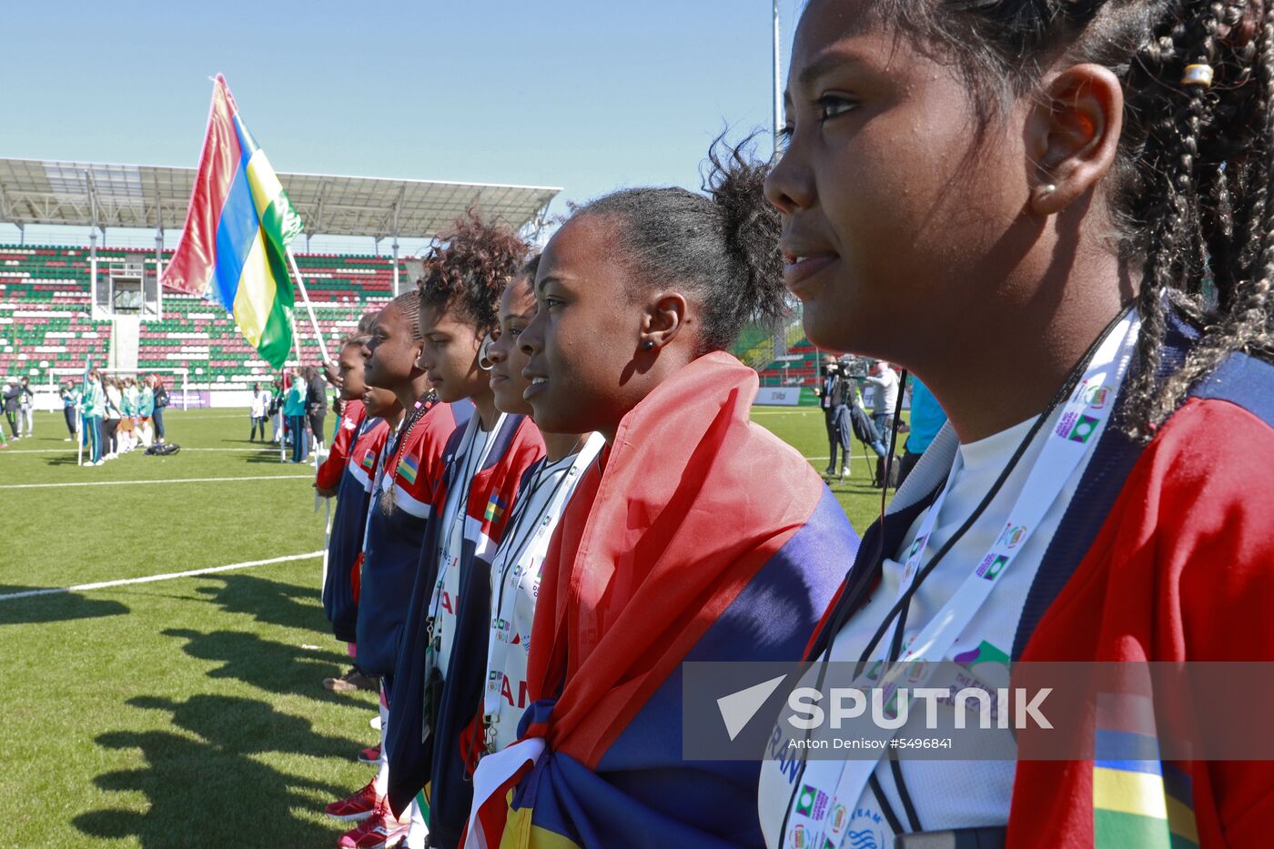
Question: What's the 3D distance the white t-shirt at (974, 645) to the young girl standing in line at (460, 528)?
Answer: distance from the white t-shirt at (974, 645) to the young girl standing in line at (460, 528) is roughly 1.16 metres

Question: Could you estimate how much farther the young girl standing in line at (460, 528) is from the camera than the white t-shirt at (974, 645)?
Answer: Depth-wise, the young girl standing in line at (460, 528) exceeds the white t-shirt at (974, 645) by 1.05 metres.

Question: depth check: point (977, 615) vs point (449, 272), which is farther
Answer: Looking at point (977, 615) and point (449, 272), the one further back is point (449, 272).

